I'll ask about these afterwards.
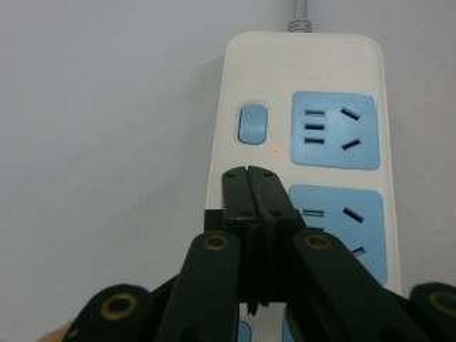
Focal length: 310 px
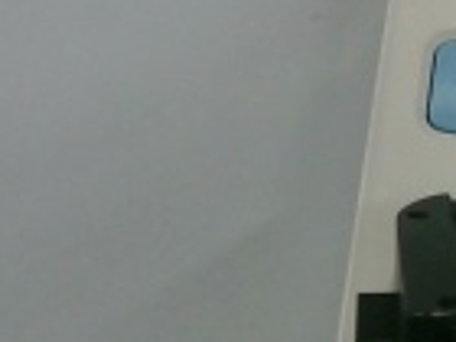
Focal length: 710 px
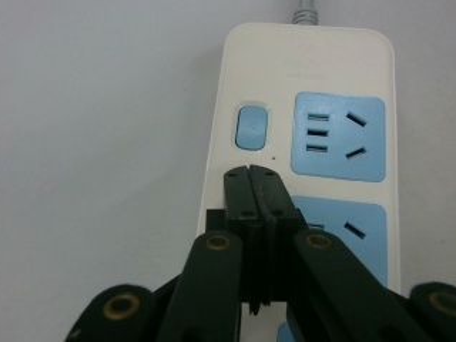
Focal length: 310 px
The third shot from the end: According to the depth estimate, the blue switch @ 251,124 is 0.129 m from the camera.
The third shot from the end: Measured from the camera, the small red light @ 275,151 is 0.124 m away.
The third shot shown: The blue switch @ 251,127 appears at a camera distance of 0.120 m.
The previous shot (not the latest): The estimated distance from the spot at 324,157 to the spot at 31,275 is 0.067 m.
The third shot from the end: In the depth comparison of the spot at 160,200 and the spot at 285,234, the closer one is the spot at 285,234.
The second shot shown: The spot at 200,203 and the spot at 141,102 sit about 0.029 m from each other.
